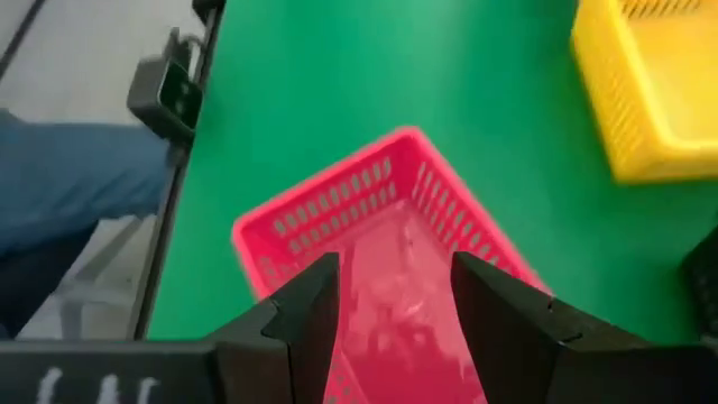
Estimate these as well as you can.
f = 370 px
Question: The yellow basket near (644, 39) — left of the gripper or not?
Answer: Nope

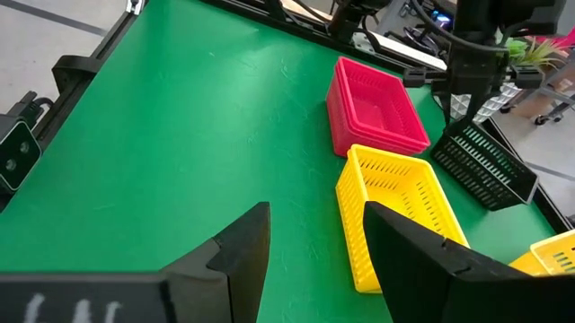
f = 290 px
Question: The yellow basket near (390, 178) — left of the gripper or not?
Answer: Nope

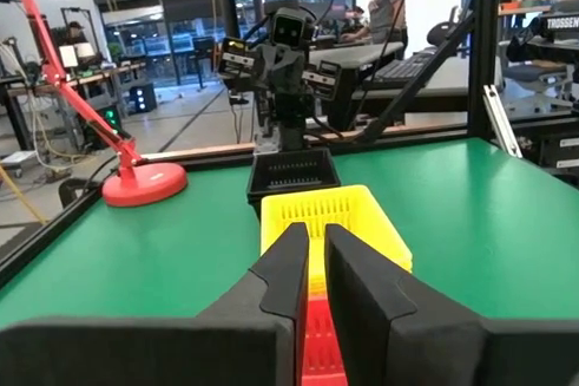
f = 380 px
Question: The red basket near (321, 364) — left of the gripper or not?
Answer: Nope

